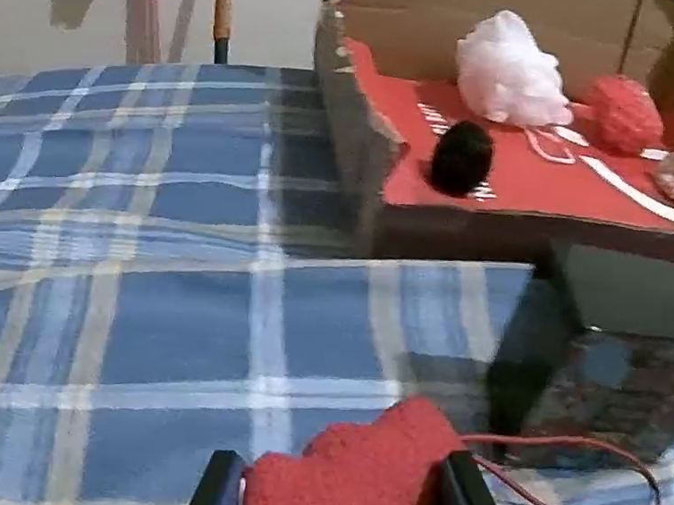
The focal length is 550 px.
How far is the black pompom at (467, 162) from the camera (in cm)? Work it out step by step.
Physical size ≈ 3.2 cm
Endpoints: (434, 147), (489, 172)
Size in the image = √((489 - 434)² + (172 - 147)²) = 60 px
Distance from the camera = focal length × physical size / size in the image = 550 × 3.2 / 60 = 29.3 cm
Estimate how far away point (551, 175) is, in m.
0.328
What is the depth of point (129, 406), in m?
0.172
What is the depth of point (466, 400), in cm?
19.3
